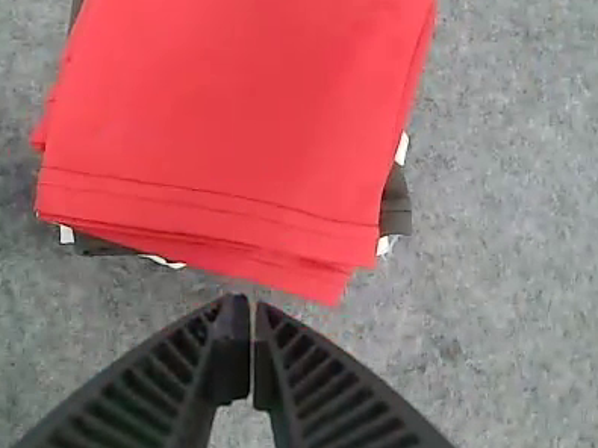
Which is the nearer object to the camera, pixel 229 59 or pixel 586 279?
pixel 229 59

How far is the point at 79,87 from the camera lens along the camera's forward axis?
26.0cm

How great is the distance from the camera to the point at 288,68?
0.280m

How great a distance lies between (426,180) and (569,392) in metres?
0.146

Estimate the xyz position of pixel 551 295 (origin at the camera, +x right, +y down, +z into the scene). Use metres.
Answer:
(0.144, 0.041, 0.390)

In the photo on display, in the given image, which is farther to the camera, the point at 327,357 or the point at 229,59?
the point at 229,59

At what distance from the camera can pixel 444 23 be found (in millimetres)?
383

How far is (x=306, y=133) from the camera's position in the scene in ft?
0.921

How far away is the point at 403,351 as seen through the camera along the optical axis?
357 millimetres

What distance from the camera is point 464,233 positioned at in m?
0.375

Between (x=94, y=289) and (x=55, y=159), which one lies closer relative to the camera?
(x=55, y=159)

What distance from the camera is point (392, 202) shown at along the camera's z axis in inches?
12.33

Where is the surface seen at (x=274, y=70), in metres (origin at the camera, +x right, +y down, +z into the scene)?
(-0.010, -0.063, 0.278)

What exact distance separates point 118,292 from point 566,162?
10.46 inches

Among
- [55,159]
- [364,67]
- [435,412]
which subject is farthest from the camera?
[435,412]

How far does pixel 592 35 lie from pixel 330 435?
1.292ft

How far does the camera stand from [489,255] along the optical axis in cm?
37.9

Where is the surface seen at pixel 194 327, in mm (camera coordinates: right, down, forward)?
(-19, 19, 128)

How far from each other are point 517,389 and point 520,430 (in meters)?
0.022

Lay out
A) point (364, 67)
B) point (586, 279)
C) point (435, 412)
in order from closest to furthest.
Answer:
point (364, 67)
point (435, 412)
point (586, 279)

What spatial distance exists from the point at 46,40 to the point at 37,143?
0.223ft

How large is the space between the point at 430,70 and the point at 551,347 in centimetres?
17.0

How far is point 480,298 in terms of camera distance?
375mm
